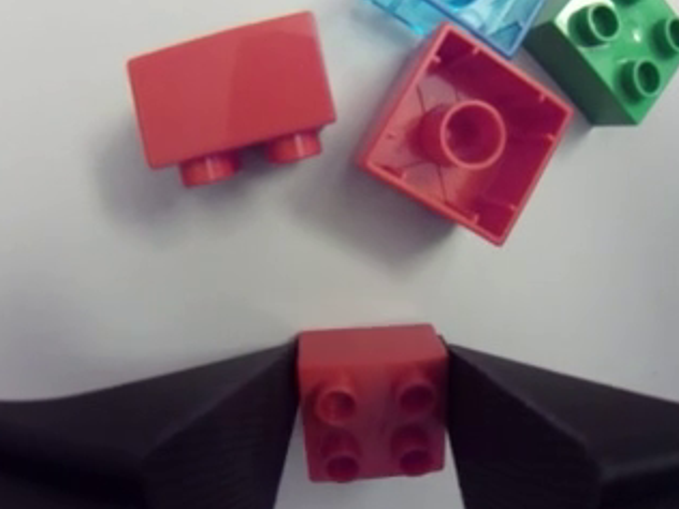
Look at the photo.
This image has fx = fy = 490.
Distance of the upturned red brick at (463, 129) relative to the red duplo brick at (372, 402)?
5.6 cm

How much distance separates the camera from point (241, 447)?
6.8 cm

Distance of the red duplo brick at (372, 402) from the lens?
9.2 cm

